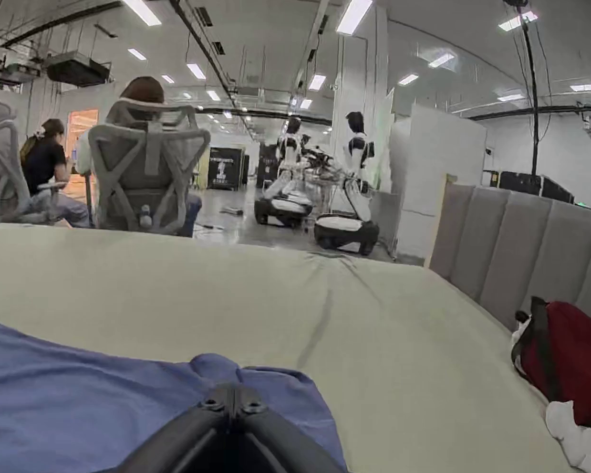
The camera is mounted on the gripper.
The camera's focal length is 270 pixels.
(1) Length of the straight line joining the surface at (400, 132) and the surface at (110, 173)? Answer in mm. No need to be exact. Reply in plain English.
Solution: Estimated: 3300 millimetres.
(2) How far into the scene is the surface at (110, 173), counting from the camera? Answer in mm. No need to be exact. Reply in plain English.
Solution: Estimated at 955 millimetres.
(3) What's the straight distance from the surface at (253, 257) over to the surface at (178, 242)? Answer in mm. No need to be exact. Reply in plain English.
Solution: Roughly 272 millimetres in a straight line.
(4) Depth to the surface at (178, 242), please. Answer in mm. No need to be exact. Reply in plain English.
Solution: I'd estimate 864 millimetres.
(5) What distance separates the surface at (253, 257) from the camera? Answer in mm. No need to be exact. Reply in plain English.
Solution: About 833 millimetres from the camera.
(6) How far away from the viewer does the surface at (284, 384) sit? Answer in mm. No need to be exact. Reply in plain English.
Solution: Estimated at 282 millimetres.
